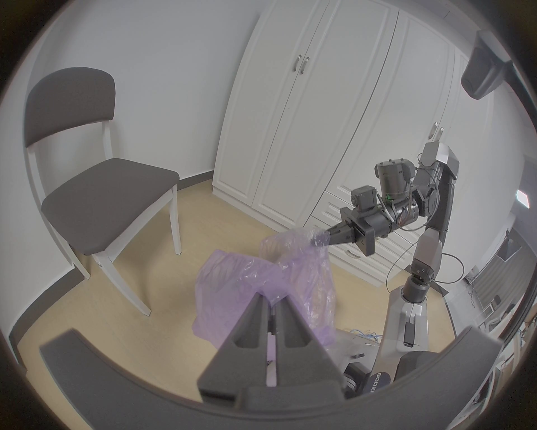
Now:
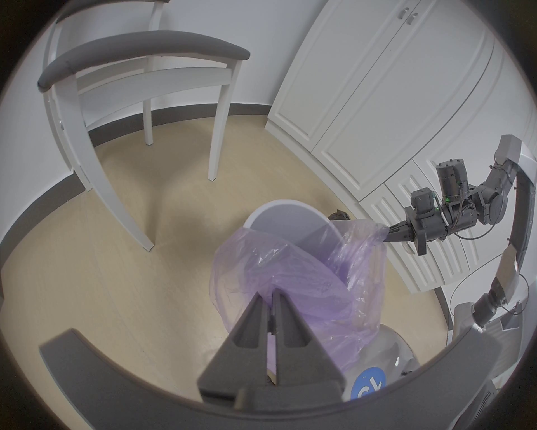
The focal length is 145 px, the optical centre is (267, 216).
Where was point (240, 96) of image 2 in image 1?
[188, 171]
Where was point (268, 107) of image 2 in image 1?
[211, 173]
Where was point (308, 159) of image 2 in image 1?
[251, 212]
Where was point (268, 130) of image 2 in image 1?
[215, 194]
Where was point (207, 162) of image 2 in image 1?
[172, 240]
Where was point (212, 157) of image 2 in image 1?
[175, 240]
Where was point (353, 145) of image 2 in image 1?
[279, 194]
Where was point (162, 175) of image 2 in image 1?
[141, 258]
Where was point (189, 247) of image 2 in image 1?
[176, 307]
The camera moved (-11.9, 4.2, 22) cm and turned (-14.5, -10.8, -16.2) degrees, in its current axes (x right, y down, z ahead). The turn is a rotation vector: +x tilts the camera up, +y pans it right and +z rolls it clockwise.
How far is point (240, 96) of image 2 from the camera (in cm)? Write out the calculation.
Same point in image 1: (188, 171)
Lens distortion: too large to triangulate
Depth by eye ~ 79.8 cm
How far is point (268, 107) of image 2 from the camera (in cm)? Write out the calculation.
Same point in image 1: (211, 173)
Lens distortion: too large to triangulate
Depth by eye ~ 104.2 cm
